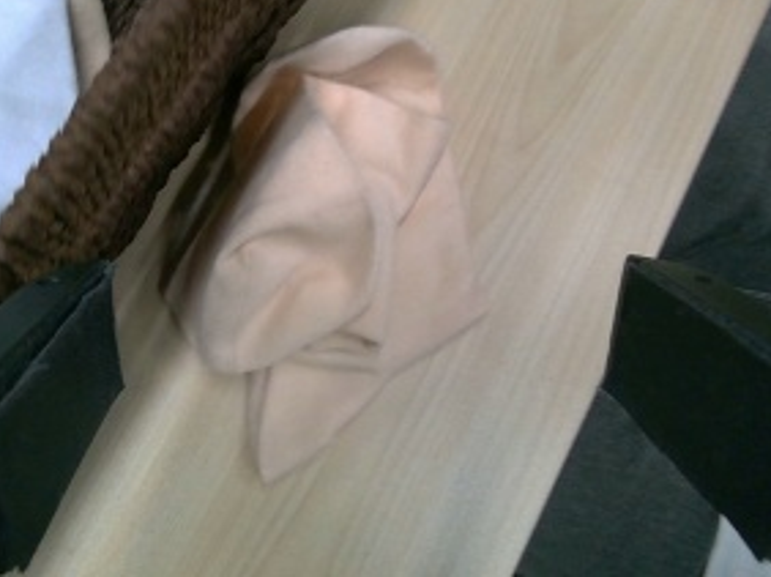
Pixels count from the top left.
Query: Measure the width of the peach sock near (329, 250) from the image.
Result: 11.6 cm
Query: What's the camera depth reading for the peach sock near (329, 250)?
Result: 20.8 cm
